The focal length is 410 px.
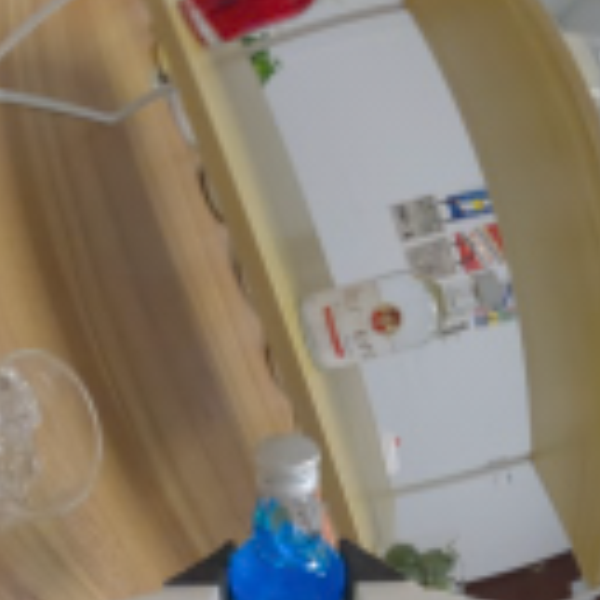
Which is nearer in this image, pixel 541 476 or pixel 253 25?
pixel 253 25

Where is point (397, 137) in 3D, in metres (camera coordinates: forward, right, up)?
(1.853, 0.483, 0.811)

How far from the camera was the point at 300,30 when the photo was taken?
1.050 ft

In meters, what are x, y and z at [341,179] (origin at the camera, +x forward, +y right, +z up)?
(1.940, 0.209, 0.600)

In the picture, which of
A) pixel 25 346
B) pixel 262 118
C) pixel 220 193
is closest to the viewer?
pixel 220 193

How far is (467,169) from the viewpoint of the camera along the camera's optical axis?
1829mm

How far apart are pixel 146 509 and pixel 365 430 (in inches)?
7.05

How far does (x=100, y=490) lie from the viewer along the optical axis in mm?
223

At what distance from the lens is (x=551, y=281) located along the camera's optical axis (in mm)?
242

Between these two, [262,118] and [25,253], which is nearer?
[25,253]

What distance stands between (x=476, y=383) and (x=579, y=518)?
197.0cm

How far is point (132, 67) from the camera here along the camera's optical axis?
1.465ft

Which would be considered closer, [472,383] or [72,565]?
[72,565]

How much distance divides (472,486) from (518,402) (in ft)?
1.988

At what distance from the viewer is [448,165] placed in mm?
1841

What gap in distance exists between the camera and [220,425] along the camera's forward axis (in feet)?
1.363

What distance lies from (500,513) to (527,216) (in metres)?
2.645

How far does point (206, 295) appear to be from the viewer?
19.07 inches

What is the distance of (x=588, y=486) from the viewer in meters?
0.207

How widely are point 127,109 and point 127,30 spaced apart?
0.775ft

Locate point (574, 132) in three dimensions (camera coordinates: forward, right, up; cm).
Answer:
(14.7, 13.1, 8.5)

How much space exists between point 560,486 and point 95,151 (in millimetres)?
514

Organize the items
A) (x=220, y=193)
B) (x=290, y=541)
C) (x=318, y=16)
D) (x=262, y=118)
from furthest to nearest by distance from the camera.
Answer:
(x=318, y=16), (x=262, y=118), (x=220, y=193), (x=290, y=541)
